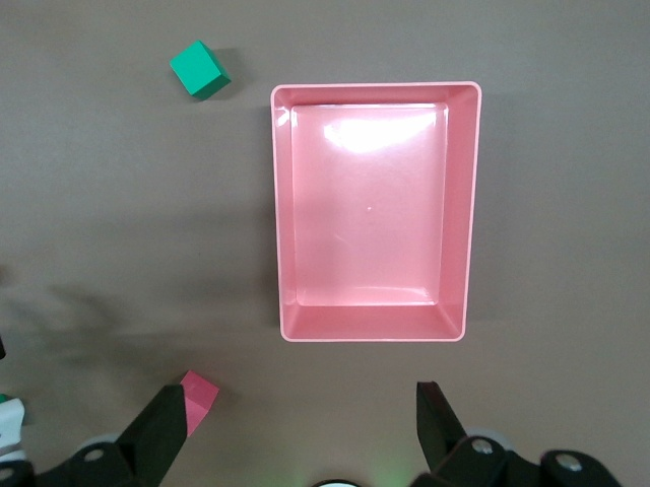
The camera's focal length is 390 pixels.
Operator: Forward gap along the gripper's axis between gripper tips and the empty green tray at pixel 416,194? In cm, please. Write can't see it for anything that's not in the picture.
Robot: can't see it
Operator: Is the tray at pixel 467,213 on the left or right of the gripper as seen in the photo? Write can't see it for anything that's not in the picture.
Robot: right
